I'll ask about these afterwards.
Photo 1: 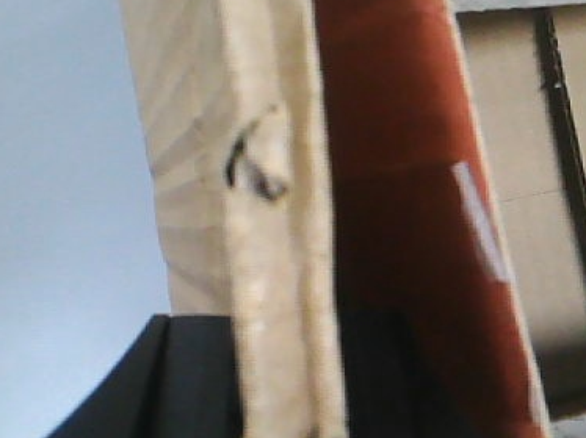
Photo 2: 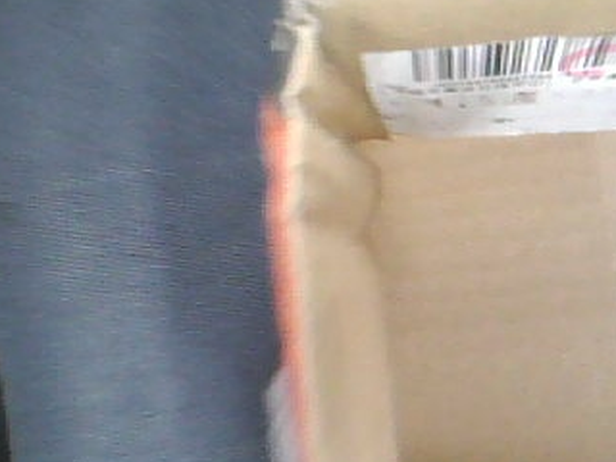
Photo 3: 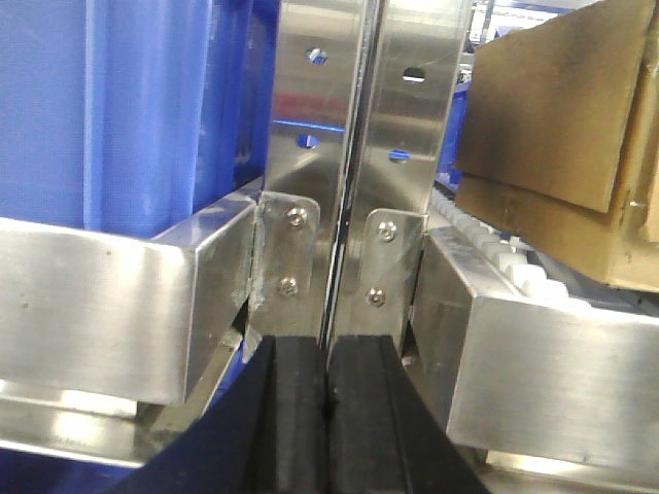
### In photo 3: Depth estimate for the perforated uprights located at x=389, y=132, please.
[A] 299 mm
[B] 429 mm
A

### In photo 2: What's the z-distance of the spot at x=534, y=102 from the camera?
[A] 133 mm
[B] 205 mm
B

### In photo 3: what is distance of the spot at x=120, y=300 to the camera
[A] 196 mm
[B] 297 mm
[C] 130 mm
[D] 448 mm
A

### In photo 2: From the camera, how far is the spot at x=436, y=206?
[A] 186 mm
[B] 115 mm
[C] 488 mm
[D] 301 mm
D

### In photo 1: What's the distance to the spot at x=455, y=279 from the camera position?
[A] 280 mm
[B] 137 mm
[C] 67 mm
B

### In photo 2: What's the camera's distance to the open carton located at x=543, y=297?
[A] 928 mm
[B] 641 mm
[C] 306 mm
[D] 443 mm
C

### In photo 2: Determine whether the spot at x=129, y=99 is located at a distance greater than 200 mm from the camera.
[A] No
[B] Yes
B

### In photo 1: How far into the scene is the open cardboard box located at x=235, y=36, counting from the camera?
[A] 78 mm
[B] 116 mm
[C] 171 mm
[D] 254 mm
A

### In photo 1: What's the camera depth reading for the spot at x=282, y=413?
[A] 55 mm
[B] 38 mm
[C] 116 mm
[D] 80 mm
D

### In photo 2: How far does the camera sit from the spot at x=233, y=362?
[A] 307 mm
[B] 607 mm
A

